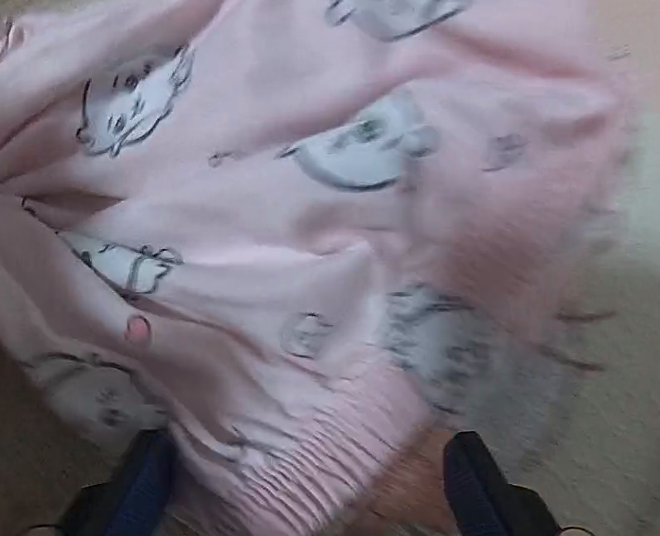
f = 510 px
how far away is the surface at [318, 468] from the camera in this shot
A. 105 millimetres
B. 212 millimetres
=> A.
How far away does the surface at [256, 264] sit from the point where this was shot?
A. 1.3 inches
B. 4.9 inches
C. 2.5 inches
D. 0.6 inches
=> B.
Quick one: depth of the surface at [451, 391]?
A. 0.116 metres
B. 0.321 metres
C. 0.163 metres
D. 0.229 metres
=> A.
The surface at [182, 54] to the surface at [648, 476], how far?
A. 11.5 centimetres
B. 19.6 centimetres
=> B.
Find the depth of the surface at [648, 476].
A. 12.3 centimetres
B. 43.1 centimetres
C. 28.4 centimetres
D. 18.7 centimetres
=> A.
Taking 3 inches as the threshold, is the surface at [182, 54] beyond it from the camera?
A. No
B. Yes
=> B.
